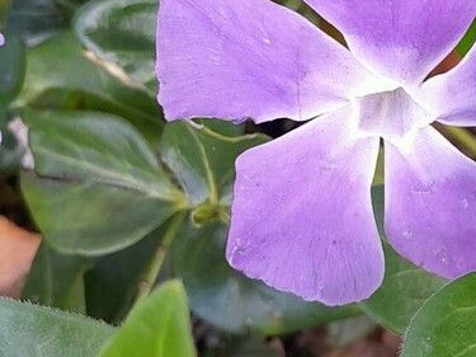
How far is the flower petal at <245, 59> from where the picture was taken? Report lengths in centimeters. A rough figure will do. It's roughly 16 centimeters from the lens.
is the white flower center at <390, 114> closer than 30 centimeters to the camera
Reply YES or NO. YES
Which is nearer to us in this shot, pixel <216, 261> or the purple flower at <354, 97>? Closer: the purple flower at <354, 97>
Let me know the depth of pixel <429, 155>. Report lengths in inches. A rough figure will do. Maybe 7 inches.
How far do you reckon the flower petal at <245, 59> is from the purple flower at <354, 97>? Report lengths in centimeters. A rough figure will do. The distance is about 2 centimeters.
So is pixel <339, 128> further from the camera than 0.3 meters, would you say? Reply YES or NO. NO
